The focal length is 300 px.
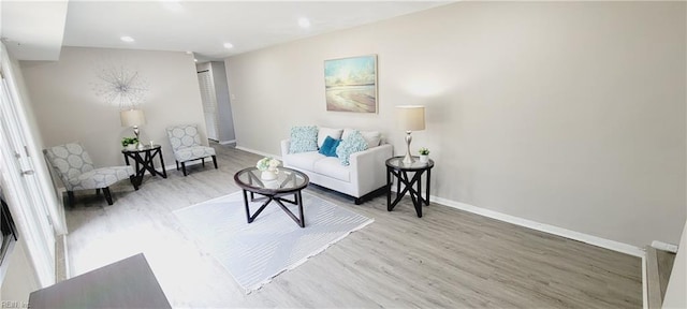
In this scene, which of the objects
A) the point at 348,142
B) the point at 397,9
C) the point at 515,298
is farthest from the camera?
the point at 348,142

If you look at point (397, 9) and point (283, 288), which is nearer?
point (283, 288)

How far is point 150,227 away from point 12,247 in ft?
6.91

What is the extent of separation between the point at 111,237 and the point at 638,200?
4.93 m

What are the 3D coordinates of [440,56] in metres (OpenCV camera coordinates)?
(1.09, -1.10, 3.34)

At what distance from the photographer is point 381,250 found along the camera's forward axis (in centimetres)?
272

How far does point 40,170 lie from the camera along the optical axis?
10.4 ft

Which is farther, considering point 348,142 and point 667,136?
point 348,142

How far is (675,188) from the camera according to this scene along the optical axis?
2.25 meters

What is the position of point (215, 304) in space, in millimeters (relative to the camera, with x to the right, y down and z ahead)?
(-922, 1077, 2143)

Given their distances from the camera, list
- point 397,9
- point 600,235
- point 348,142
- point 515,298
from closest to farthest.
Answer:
1. point 515,298
2. point 600,235
3. point 397,9
4. point 348,142

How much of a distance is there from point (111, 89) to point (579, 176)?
6.57 meters

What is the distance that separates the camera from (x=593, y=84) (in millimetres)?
2457

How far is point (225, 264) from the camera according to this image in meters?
2.60

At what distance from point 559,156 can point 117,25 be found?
481 centimetres

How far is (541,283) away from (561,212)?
0.94m

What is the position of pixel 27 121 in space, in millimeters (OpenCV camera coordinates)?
(-3363, -348, 3170)

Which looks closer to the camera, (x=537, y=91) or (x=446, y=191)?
(x=537, y=91)

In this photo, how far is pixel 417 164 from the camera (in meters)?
3.39

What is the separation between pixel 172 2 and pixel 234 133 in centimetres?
569

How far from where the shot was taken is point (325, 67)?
4633 mm

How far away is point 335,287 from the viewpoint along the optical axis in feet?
7.45

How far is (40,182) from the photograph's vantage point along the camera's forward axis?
302 centimetres
